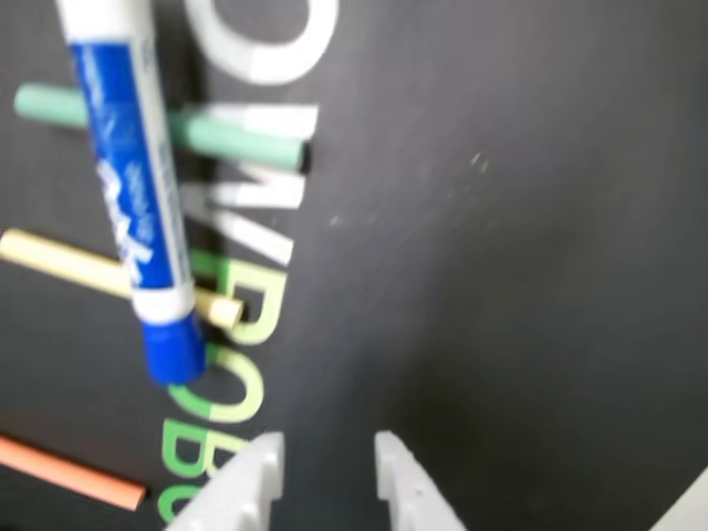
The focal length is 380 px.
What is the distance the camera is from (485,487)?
16.3cm

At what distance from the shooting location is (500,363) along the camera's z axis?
138 millimetres

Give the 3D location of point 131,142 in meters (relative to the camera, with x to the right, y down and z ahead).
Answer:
(-0.052, -0.031, 0.091)

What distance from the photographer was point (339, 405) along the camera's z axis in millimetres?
152

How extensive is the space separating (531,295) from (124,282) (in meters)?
0.135

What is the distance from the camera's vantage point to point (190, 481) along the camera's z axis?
178 millimetres

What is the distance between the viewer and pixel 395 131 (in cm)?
11.0

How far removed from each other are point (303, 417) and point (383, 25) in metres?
0.138

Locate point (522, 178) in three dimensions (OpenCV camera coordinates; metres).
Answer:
(0.050, -0.027, 0.112)

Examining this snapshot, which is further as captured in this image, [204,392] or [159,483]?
[159,483]

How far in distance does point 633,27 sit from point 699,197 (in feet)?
0.171

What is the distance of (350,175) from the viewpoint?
11.6 cm

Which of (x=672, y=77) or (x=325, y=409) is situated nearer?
(x=672, y=77)

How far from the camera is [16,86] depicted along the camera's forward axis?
11.3 cm

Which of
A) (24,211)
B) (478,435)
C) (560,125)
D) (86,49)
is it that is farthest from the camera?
(478,435)

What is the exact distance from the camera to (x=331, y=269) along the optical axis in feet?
0.422
